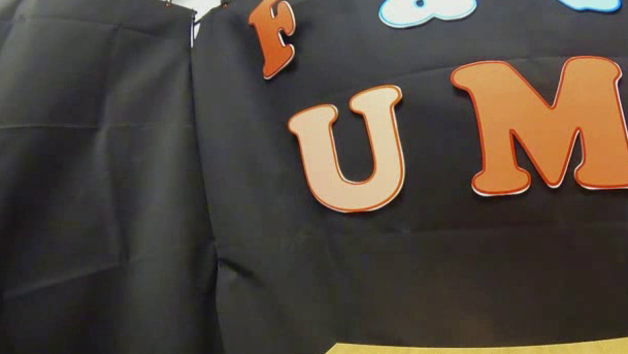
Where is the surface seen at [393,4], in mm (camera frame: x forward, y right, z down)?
(691, 171, -492)

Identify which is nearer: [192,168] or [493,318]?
[493,318]

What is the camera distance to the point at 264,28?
2.947ft

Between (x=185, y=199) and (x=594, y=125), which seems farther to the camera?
(x=185, y=199)

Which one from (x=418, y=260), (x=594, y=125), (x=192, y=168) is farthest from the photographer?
(x=192, y=168)

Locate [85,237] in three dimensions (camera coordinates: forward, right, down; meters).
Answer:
(0.675, -0.580, 0.129)

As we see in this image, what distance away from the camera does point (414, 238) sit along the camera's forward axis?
2.310ft

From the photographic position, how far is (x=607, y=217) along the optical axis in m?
0.493

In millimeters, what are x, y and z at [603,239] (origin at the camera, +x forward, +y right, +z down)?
(495, 617, 107)

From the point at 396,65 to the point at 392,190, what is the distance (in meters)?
0.331

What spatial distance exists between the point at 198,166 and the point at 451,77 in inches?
29.60

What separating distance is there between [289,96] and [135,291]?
0.702 meters

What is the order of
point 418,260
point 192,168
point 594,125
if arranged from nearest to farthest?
1. point 594,125
2. point 418,260
3. point 192,168

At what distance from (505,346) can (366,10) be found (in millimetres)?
997

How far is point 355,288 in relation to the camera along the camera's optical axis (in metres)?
0.777

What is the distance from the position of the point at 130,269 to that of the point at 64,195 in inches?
11.34

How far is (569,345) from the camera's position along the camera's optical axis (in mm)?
498

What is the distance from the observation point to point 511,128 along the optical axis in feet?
1.909

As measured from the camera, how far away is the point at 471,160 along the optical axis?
2.100 ft

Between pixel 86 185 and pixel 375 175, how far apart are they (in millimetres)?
732

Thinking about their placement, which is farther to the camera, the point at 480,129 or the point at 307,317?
the point at 307,317

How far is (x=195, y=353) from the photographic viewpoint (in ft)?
2.562

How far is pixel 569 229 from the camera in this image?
0.539 meters
